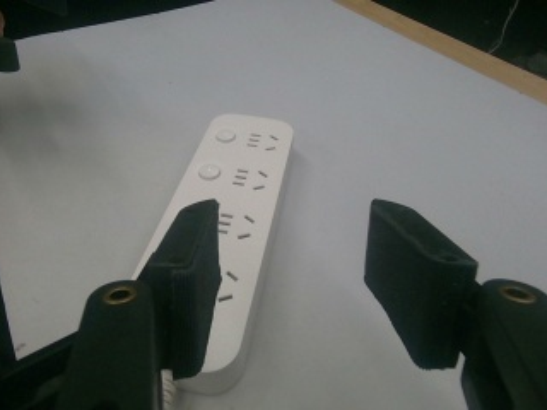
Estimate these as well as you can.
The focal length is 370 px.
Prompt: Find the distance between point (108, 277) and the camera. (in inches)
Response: Estimated at 9.2 inches.

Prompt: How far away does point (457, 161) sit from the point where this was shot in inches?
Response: Its depth is about 13.2 inches.

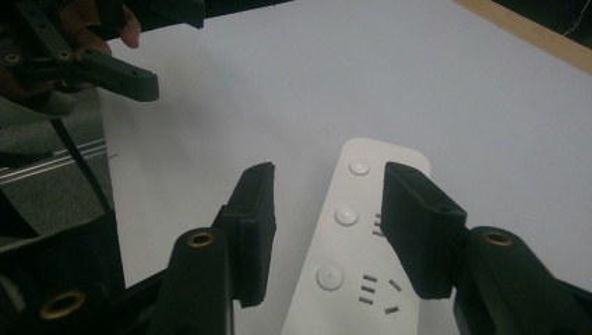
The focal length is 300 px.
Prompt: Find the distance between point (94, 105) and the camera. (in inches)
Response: Estimated at 52.4 inches.

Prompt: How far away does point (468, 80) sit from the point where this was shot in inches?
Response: Its depth is about 13.6 inches.

